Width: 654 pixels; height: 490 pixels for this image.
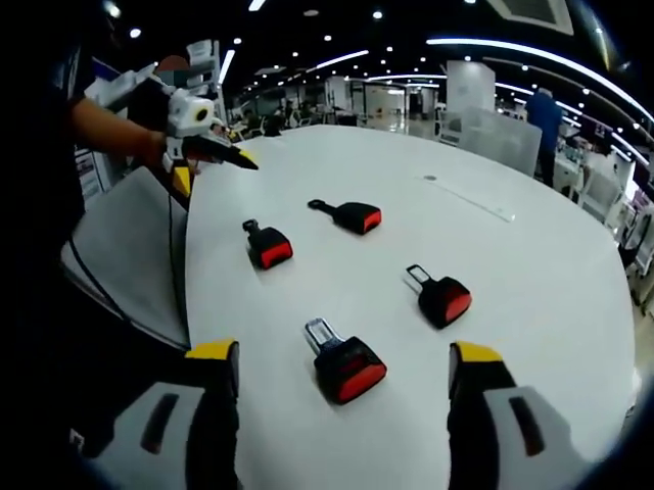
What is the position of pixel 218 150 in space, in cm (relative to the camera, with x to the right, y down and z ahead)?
(-20.1, -17.2, 30.4)

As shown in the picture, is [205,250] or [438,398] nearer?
[438,398]

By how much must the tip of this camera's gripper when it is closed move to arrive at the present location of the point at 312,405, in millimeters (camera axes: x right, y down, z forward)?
(-24, 73, 25)

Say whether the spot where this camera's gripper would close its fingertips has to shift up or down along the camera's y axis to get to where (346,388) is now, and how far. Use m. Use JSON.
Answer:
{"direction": "down", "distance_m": 0.046}

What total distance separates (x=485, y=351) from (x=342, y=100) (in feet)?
23.026

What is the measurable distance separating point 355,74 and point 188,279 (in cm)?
727.4

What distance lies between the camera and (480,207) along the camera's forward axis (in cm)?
39.8

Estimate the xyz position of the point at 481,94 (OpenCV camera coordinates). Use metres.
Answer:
(3.418, -3.624, 3.110)

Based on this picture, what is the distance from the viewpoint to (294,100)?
17.404 ft

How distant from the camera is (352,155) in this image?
73.3 cm

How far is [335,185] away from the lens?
19.97 inches

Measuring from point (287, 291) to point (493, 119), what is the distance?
124.6 cm

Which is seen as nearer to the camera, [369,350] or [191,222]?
[369,350]

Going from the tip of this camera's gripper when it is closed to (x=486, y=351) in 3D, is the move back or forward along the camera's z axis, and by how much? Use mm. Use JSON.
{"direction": "back", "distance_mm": 46}

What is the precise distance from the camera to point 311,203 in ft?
1.393

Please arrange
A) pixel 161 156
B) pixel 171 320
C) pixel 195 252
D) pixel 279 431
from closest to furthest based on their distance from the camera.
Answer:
pixel 279 431 < pixel 171 320 < pixel 161 156 < pixel 195 252

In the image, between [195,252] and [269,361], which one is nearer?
[269,361]

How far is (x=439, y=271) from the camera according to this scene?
26.4 centimetres

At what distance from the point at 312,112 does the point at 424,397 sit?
6382 mm

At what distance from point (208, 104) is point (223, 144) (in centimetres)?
8.1

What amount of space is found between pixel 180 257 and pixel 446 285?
18.24 inches

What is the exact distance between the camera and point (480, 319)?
0.198 metres

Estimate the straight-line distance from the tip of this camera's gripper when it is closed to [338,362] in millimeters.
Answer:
43

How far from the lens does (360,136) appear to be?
1.093 m

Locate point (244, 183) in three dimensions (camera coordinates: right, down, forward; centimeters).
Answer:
(-27.5, -20.4, 59.7)

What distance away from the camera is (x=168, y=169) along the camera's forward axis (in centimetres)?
22.3

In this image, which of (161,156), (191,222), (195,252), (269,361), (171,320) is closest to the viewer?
(269,361)
